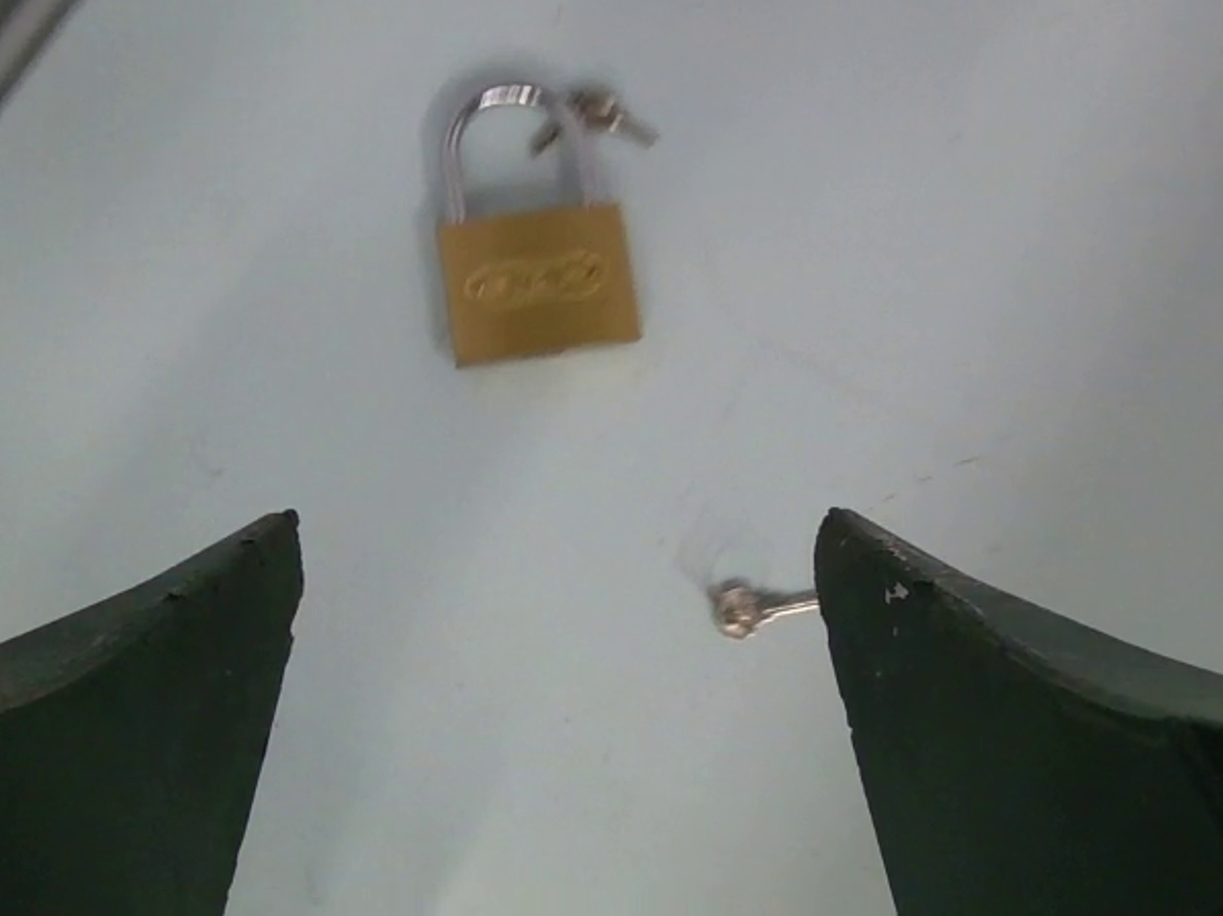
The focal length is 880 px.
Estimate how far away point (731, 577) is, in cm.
32.6
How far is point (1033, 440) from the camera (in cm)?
34.1
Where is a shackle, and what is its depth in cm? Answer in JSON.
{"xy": [536, 97], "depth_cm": 32.6}
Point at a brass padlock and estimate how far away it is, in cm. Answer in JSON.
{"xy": [536, 262], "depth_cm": 30.4}
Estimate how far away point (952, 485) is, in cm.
33.7
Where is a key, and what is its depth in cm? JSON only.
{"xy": [598, 107], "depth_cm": 32.8}
